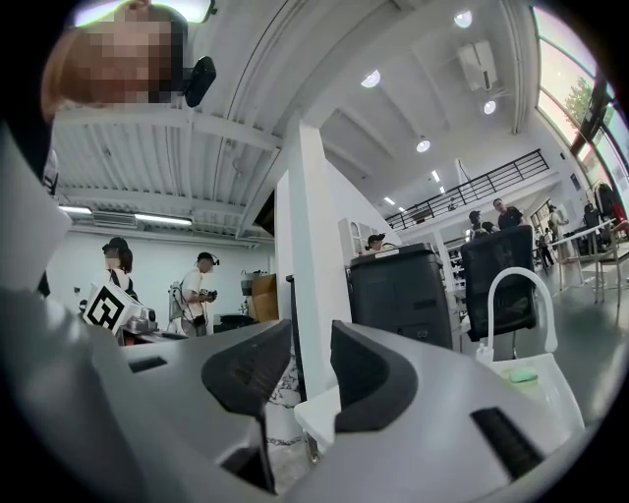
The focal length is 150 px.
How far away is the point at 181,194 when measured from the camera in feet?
6.93

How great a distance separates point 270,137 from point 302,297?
1.77 metres

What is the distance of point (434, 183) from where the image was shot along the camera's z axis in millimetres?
4522

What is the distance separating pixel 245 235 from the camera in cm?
375.2

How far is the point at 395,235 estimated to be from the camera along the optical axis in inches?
150.84

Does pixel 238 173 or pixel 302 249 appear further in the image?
pixel 238 173

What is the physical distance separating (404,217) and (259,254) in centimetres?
566.9

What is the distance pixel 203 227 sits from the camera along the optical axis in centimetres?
329.1

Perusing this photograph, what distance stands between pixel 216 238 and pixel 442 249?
23.099 ft

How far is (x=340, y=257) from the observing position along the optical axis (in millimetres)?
886

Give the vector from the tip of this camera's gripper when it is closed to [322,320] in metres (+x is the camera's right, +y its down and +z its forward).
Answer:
(0.047, 0.301, 0.580)

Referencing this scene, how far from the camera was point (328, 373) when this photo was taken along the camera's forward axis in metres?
0.61

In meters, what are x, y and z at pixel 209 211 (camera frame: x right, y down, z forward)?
(-2.052, -0.728, 2.513)

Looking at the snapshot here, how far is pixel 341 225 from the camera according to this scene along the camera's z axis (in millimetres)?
2356

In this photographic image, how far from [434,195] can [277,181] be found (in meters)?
5.98

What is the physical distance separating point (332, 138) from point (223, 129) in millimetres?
4186

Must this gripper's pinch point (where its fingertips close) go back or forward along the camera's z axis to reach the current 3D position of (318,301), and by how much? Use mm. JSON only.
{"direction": "forward", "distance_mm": 602}

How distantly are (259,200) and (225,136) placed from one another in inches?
47.91

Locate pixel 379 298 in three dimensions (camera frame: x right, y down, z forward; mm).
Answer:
(369, 280, 778)

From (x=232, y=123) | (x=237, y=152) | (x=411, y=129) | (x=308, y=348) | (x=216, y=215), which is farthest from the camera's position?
(x=411, y=129)

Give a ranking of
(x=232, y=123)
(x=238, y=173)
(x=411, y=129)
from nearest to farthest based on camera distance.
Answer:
1. (x=232, y=123)
2. (x=238, y=173)
3. (x=411, y=129)

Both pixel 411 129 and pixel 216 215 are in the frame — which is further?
pixel 411 129

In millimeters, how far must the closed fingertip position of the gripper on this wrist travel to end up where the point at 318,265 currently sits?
663

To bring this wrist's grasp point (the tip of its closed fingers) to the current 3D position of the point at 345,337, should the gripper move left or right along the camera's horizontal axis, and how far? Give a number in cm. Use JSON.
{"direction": "right", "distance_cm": 2.6}

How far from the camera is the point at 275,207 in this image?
1.85 m

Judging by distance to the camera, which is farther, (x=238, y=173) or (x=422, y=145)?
(x=422, y=145)

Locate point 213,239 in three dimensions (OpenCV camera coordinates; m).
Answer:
(-2.690, -0.257, 3.515)
